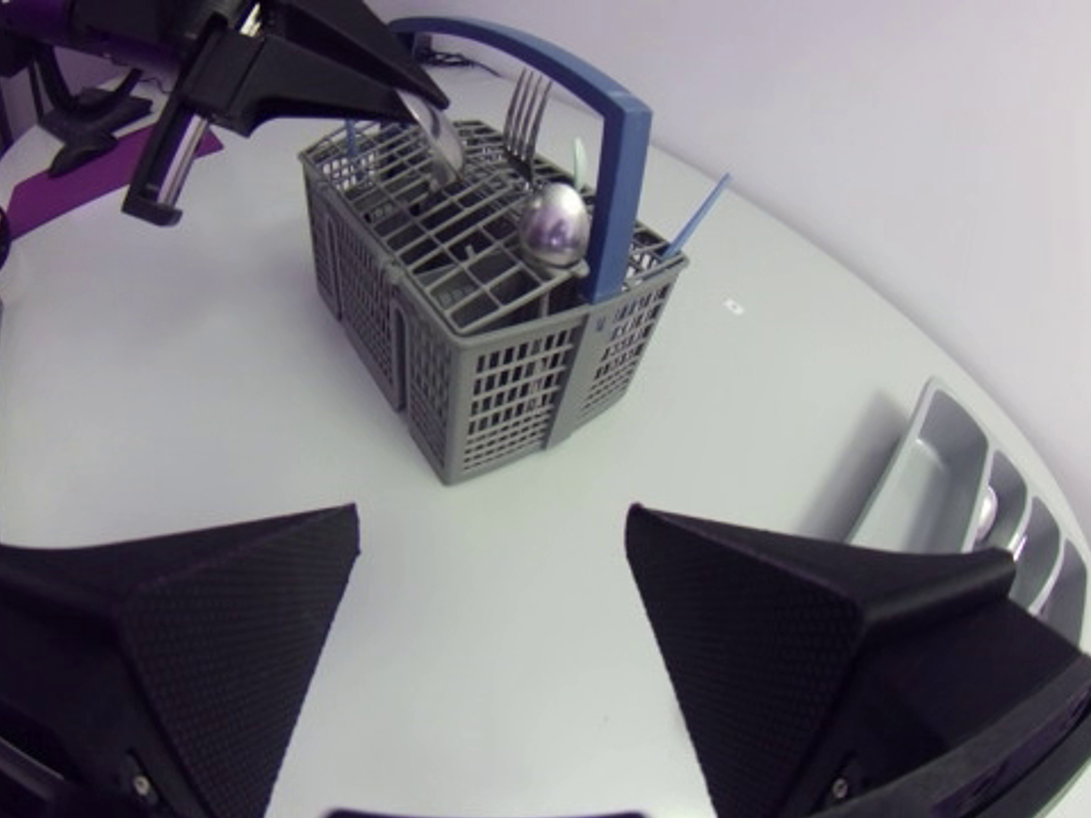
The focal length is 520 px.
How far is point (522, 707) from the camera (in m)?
0.21
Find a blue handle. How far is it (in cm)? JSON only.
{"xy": [604, 115], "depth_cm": 17.5}
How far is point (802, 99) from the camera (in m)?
0.51
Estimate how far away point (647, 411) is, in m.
0.35
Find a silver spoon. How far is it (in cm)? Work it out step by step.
Position in the image: (554, 222)
Edge pixels: (518, 226), (588, 226)
Size in the image = 588 − 518 = 70 px
Physical size ≈ 2.8 cm
Depth = focal length × physical size ÷ size in the image = 520 × 2.8 ÷ 70 = 20.8 cm
